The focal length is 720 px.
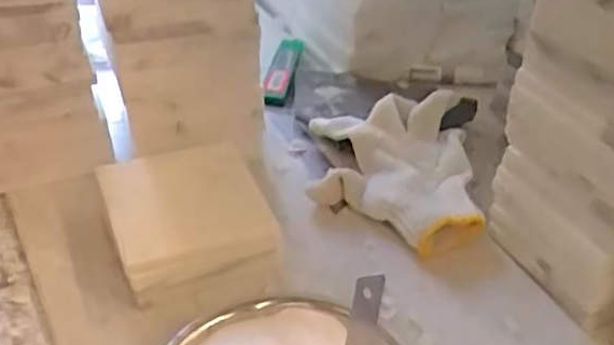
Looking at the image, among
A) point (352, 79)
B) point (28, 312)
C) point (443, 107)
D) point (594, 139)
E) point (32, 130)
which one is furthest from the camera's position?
point (352, 79)

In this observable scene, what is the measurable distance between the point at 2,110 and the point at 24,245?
9.5 centimetres

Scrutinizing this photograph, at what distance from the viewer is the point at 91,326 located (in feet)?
1.53

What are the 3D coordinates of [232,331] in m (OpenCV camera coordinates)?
(-0.043, 0.092, 0.415)

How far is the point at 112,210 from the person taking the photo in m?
0.48

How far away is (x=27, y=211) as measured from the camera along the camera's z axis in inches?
21.30

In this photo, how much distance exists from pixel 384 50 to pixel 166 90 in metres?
0.26

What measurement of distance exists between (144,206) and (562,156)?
0.27 metres

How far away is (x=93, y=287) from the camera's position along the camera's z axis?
48.8 cm

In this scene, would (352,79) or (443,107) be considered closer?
(443,107)

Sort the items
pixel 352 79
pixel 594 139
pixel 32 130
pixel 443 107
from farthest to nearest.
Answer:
pixel 352 79
pixel 443 107
pixel 32 130
pixel 594 139

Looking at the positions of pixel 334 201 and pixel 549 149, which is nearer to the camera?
pixel 549 149

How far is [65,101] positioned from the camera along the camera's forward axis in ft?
1.69

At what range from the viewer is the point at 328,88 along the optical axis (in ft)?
2.17

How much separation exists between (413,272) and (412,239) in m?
0.03

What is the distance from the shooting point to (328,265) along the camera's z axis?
500mm

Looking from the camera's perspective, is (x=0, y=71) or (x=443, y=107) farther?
(x=443, y=107)

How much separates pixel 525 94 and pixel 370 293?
17.4 cm

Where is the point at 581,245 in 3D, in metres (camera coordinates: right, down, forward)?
(0.177, 0.047, 0.462)

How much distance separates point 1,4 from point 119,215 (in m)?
0.15

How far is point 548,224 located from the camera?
0.48 metres

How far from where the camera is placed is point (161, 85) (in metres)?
0.51

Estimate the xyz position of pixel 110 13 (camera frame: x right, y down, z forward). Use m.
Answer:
(-0.126, -0.102, 0.468)
